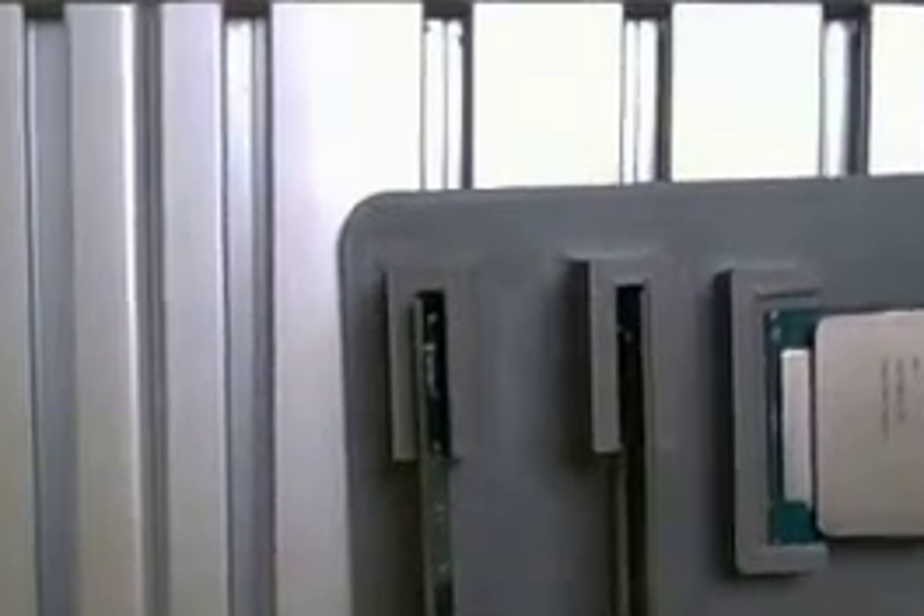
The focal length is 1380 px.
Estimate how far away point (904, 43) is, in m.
0.27
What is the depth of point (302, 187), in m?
0.28
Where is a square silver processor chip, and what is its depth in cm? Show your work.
Position in the image: (911, 379)
Endpoints: (915, 313), (915, 533)
Apparent size = 533 - 313 = 220 px
Real size ≈ 4.2 cm
Depth = focal length × real size / apparent size = 1380 × 4.2 / 220 = 26.3 cm
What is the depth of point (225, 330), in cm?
27.8
